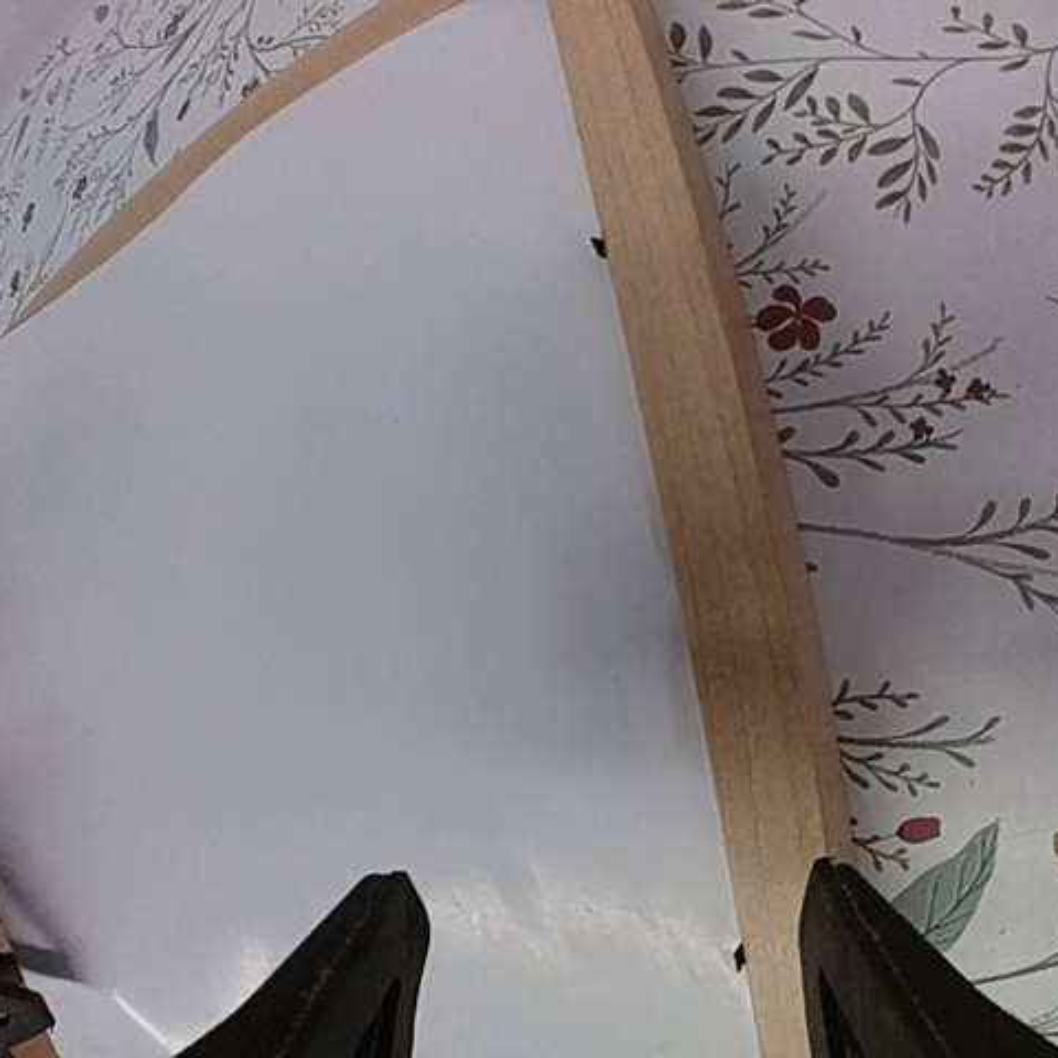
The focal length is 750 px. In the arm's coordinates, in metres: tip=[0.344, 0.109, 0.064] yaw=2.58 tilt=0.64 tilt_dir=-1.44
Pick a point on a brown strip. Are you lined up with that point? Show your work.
Brown strip: at (737, 552)
Where the gripper would land if lowered vertically: (710, 807)
Offset right in the picture ≈ 0.009 m
Offset up in the picture ≈ 0.049 m
Picture right, in the arm's axes = (cos(yaw), sin(yaw)) = (cos(2.58), sin(2.58)) = (-0.846, 0.533)
Picture up, in the arm's axes = (-sin(yaw), cos(yaw)) = (-0.533, -0.846)
Move = offset right · picture right + offset up · picture up = 0.009 · (-0.846, 0.533) + 0.049 · (-0.533, -0.846) = (-0.034, -0.037) m
New position = tip + move = (0.344, 0.109) + (-0.034, -0.037) = (0.310, 0.072) m
Distance to move = √((-0.034)² + (-0.037)²) = 0.050 m
Lined up (within 0.02 m)? 0.050 ≥ 0.02, so no
